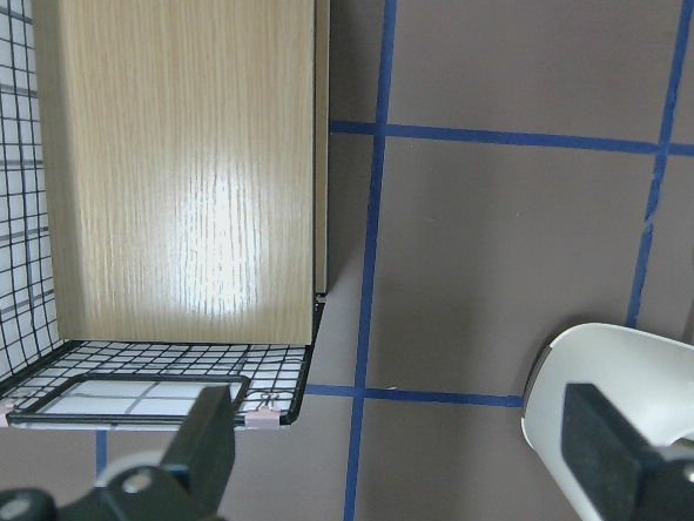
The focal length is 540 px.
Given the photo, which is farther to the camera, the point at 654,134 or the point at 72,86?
the point at 654,134

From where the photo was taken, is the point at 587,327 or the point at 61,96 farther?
the point at 587,327

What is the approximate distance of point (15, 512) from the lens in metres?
0.092

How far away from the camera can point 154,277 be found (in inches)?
15.64

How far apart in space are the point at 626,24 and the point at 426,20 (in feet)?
0.551

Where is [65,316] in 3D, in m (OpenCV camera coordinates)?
(-0.210, 0.042, 0.406)

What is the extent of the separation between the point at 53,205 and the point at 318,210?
0.630 ft

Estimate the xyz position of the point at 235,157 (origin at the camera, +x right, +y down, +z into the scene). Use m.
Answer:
(-0.080, -0.074, 0.390)

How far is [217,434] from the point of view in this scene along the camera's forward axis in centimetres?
12.9

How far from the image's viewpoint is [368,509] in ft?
1.663

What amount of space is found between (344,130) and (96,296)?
0.236 meters

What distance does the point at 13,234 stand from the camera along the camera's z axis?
1.352 feet

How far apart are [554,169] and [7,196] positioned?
17.27 inches

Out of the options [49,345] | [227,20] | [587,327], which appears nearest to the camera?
[227,20]

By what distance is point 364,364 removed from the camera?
49.0 centimetres

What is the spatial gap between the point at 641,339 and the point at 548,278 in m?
0.098

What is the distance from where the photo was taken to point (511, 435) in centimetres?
49.7

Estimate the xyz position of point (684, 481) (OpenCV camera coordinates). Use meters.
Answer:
(0.062, 0.041, 0.099)

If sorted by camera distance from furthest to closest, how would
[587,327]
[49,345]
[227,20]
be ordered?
[587,327], [49,345], [227,20]

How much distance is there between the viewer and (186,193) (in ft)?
1.279

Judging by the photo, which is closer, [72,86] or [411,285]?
[72,86]

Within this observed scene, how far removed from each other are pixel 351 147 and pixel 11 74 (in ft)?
0.862

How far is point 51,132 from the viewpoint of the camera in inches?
15.30
